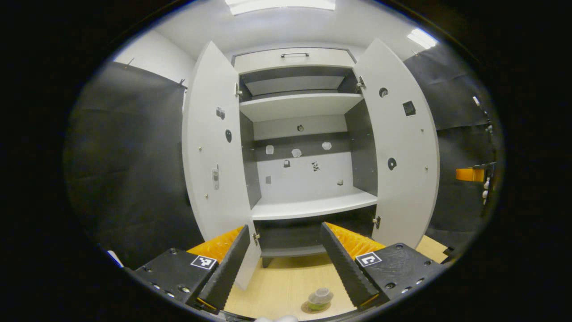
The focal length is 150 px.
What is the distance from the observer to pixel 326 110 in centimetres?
62.2

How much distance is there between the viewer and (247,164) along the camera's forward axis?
54.9 cm

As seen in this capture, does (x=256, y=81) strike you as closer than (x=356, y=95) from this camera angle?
No

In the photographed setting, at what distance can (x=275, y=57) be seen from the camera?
0.424 meters

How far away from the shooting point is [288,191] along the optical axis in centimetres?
72.8

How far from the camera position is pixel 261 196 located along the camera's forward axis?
2.407 feet

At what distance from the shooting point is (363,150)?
0.546 metres

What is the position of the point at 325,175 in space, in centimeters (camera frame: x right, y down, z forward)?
(20.9, 7.2, 72.1)

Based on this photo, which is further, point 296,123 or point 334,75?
point 296,123

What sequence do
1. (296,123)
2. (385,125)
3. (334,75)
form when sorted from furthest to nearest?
(296,123)
(334,75)
(385,125)

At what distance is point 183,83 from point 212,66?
104.8 cm

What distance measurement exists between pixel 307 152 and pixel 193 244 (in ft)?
3.658

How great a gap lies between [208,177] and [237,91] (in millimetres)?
364

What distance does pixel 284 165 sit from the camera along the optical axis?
2.371ft

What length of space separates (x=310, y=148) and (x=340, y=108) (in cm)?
27.5

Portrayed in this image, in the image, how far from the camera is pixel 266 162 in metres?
0.723

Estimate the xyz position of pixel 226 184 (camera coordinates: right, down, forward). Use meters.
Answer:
(-0.139, 0.058, 0.314)

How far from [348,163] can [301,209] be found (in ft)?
1.327

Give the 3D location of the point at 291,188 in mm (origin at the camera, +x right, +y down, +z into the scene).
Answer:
(32, 153, 727)

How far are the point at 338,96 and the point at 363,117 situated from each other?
14.3 cm

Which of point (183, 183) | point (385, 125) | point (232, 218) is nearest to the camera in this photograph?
point (232, 218)

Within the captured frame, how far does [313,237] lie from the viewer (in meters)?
0.547
